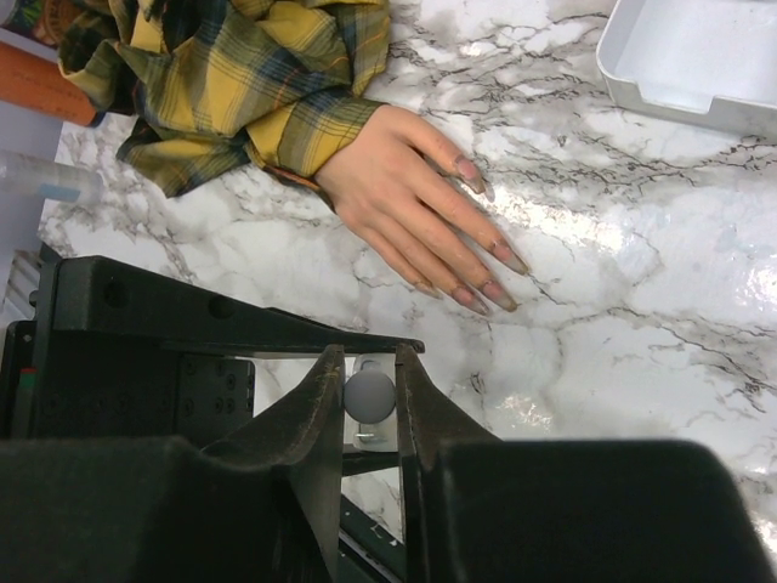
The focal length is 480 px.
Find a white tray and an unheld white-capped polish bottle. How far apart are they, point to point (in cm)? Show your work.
White tray: at (688, 61), depth ~ 23.9 cm
Unheld white-capped polish bottle: at (26, 175), depth ~ 47.8 cm
Gap in the image plane ~ 52.2 cm
Depth gap = 47.8 - 23.9 = 23.9 cm
Total distance = sqrt(gap in the image plane**2 + depth gap**2) = sqrt(52.2**2 + 23.9**2) = 57.4 cm
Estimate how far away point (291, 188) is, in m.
0.383
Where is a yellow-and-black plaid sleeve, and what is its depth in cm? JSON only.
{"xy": [233, 84], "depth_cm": 32.9}
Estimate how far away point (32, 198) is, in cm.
62.0
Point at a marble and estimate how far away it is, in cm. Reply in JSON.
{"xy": [640, 334], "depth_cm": 24.8}
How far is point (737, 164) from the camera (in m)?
0.229
